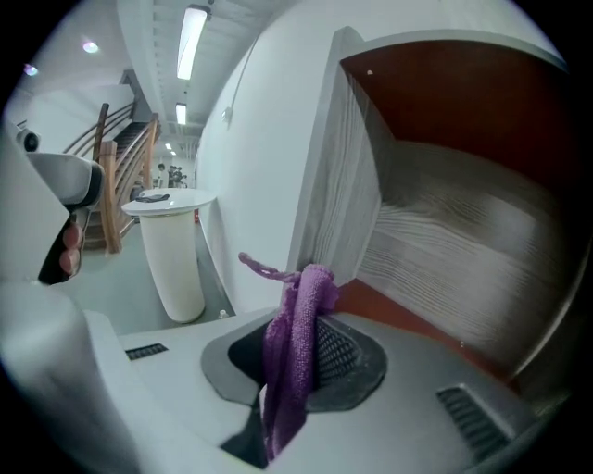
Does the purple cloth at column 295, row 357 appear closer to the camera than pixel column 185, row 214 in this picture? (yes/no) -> Yes
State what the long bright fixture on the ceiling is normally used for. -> It is used to light up the room.
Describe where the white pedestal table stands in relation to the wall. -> The white pedestal table stands next to the white wall.
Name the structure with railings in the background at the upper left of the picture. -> A staircase
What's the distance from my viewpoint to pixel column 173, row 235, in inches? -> 21.3 in
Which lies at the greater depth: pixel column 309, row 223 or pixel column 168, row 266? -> Pixel column 168, row 266
